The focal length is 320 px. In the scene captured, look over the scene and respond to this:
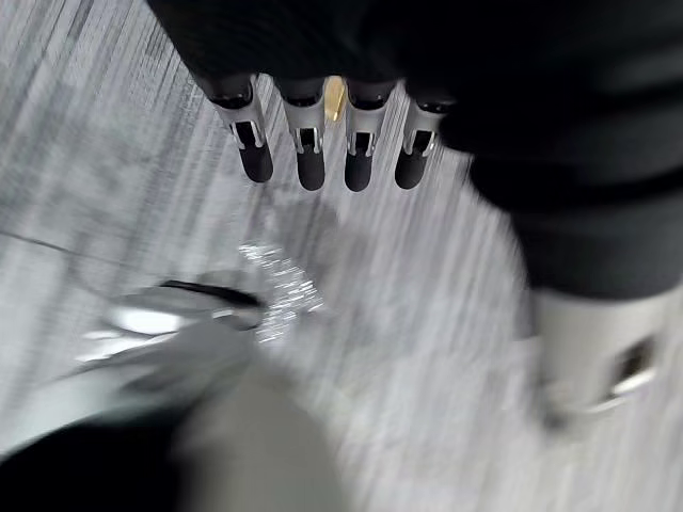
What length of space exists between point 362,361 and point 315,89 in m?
0.595

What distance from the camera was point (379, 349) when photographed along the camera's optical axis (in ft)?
2.157

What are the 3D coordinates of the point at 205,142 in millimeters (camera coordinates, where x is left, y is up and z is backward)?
(254, 216, -569)

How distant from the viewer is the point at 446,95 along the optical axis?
6.6 centimetres

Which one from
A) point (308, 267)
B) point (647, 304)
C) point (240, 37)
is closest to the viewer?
point (240, 37)

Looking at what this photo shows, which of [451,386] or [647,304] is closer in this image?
[647,304]

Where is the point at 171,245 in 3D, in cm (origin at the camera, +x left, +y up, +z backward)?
(30.2, 3.3, -54.6)

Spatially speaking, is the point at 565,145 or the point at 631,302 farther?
the point at 631,302

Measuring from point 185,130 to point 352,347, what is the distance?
0.499 metres

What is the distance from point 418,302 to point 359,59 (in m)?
0.641

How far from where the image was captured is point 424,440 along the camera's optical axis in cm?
69.7

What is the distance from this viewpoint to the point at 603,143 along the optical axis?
6.5cm

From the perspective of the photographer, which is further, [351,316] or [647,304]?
[351,316]

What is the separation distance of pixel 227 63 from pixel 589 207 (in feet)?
0.359

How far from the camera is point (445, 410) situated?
710mm

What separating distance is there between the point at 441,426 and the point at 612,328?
655 mm

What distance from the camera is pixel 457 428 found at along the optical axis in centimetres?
72.1

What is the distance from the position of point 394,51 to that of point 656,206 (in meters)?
0.090

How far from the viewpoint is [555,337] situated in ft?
0.552

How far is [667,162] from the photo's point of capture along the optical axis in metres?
0.080

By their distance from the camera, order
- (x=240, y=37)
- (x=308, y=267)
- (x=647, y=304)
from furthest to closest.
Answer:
(x=308, y=267), (x=647, y=304), (x=240, y=37)

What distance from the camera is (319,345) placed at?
0.620 meters

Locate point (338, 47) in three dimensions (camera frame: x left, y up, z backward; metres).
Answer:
(0.002, 0.042, -0.063)
